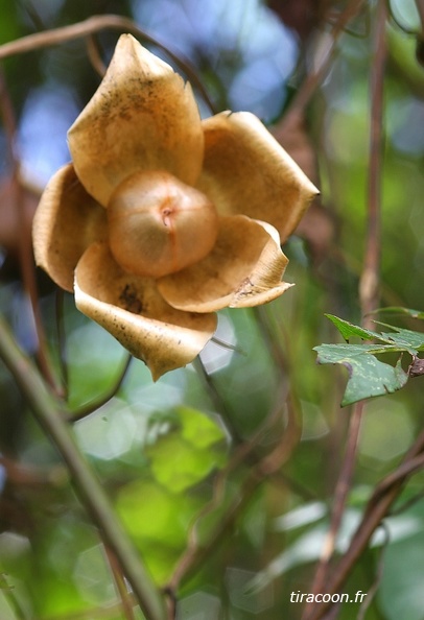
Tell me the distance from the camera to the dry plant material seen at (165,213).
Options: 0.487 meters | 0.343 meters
0.343 meters
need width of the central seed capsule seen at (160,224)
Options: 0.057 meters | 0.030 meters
0.030 meters
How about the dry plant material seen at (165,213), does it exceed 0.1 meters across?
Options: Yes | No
No
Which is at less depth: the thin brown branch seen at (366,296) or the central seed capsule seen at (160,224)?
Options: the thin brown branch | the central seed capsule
the central seed capsule
